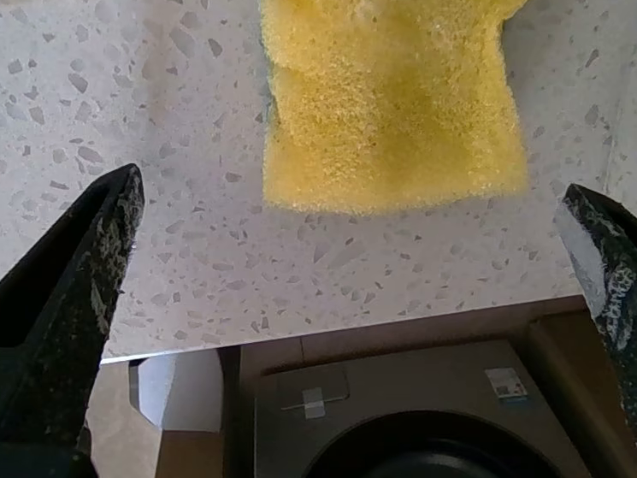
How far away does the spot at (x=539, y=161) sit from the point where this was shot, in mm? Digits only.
140
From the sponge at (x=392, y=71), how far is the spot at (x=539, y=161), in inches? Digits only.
2.2
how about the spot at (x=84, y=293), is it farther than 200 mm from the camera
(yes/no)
No
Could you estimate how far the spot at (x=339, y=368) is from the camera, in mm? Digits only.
1270
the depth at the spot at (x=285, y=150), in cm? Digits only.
11.4
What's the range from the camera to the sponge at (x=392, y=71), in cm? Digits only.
10.3
